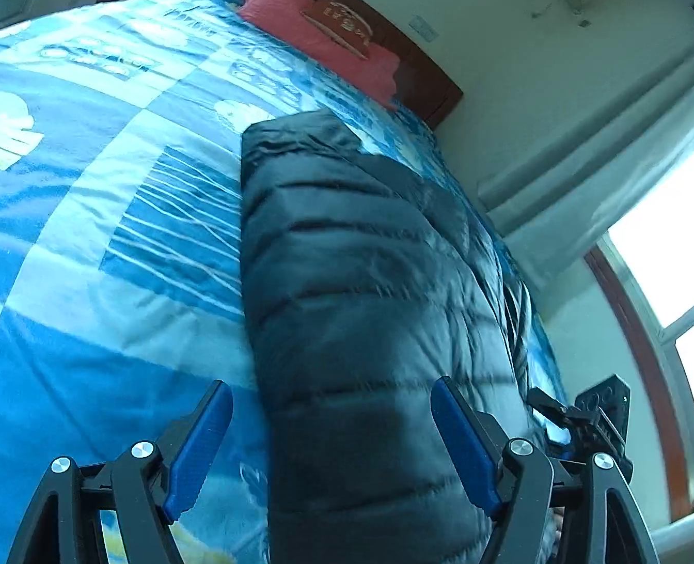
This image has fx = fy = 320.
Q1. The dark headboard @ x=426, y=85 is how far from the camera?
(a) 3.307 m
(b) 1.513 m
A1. b

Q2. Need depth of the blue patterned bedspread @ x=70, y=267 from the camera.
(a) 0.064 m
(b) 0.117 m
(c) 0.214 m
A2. b

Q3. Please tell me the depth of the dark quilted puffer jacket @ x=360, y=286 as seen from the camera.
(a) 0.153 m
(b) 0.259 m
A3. a

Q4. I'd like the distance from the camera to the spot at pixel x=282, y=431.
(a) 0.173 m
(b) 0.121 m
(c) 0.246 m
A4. b

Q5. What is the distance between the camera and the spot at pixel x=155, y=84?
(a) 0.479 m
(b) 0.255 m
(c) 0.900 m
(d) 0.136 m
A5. b

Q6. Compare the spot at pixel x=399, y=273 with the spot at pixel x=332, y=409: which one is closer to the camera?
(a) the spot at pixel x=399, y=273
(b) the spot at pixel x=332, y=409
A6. b

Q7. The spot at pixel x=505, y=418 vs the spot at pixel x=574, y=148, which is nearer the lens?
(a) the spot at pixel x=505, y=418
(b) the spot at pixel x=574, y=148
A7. a

